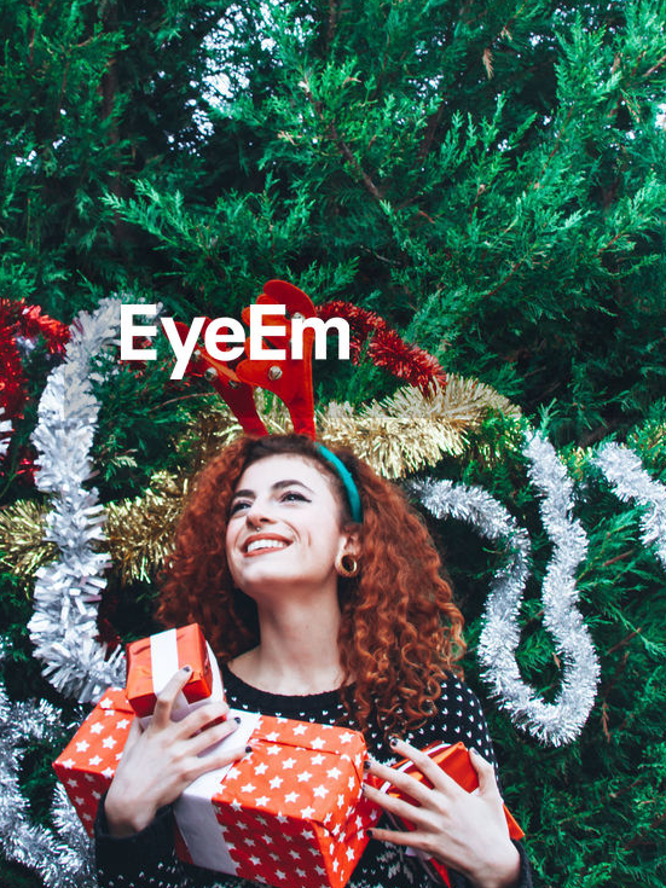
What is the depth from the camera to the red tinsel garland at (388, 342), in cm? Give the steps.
Opposite edges: (320, 305), (433, 390)
Actual span parallel to the image plane ≈ 29.6 cm
Span in the image = sqrt((433 - 320)^2 + (390 - 305)^2) = 141 px
Focal length ≈ 920 px
Distance from the camera = focal length * actual span / span in the image = 920 * 29.6 / 141 = 193.1 cm
